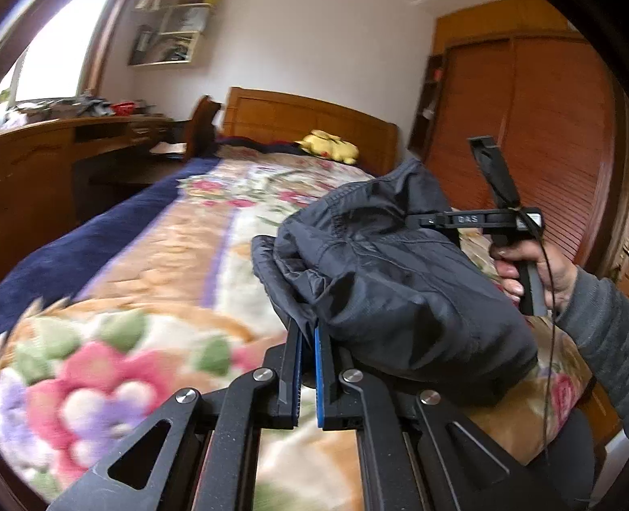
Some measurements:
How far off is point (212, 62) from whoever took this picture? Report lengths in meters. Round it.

Approximately 1.35 meters.

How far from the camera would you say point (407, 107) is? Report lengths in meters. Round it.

Approximately 1.81 meters.

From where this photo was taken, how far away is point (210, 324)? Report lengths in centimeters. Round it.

Approximately 22 centimeters.

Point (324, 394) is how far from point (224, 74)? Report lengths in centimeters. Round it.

Approximately 207 centimeters.

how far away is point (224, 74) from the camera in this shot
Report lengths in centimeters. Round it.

Approximately 143 centimeters.

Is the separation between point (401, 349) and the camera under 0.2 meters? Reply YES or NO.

YES.

